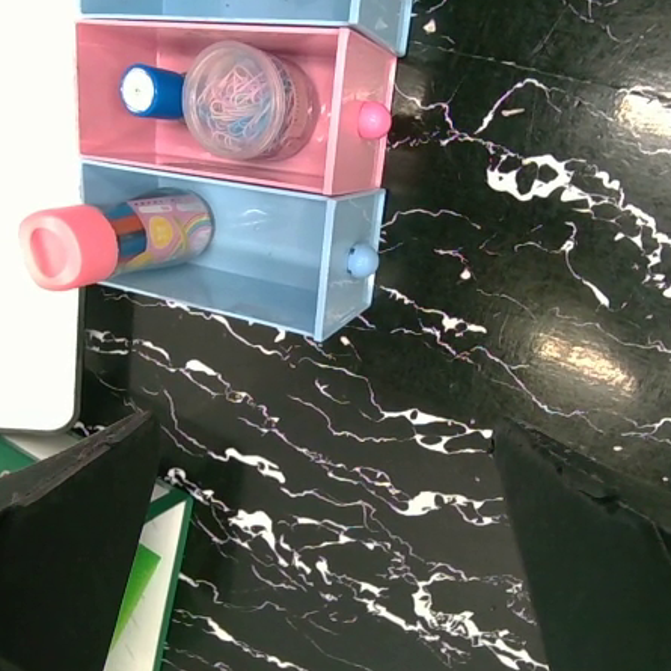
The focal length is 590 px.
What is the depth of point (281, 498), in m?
0.44
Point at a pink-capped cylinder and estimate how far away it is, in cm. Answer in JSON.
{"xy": [79, 246], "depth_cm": 29.2}
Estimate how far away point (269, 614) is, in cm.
48.1
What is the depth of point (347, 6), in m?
0.33
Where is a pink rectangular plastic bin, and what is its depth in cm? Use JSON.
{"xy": [350, 70], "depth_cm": 27.3}
